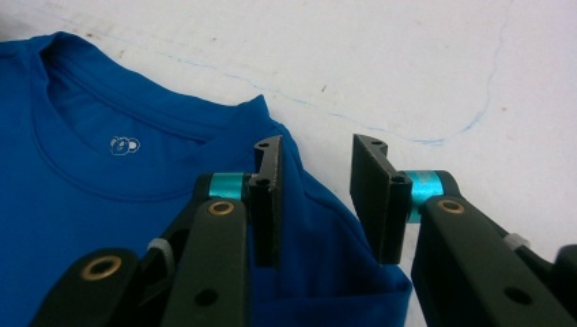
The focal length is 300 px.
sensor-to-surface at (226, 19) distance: 0.185 metres.
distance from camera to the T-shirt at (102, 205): 0.128 metres.
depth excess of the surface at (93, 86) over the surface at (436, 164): 0.029 metres.
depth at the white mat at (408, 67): 0.157 metres.
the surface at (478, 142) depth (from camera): 0.134 metres.
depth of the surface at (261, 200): 0.074 metres.
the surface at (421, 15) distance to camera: 0.176 metres.
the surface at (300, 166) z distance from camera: 0.121 metres.
